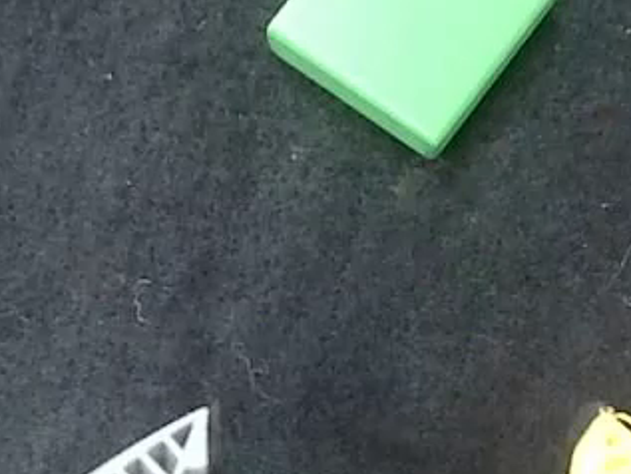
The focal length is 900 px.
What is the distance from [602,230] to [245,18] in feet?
0.235

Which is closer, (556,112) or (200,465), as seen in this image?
(200,465)

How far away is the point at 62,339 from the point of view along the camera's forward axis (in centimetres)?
15.4

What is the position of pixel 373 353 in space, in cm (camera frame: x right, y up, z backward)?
(1.0, -1.9, -15.0)

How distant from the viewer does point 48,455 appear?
5.89 inches

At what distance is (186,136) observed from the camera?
16.0cm

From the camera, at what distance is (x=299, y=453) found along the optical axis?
0.483 feet

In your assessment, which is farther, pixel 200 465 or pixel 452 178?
pixel 452 178

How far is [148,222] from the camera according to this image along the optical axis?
157mm

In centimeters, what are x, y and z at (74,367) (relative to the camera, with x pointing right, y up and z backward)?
(-4.1, -2.2, -15.2)

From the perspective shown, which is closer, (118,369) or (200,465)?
(200,465)

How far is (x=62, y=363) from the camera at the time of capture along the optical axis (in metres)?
0.153

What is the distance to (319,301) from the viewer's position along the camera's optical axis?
0.500 feet

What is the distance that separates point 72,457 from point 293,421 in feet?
0.125

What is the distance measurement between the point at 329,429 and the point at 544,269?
44 mm

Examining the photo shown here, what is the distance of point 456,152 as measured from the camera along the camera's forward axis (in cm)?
15.7

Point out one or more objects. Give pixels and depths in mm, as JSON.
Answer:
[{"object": "green square", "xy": [417, 12], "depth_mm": 155}]

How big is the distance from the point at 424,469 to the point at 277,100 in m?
0.068
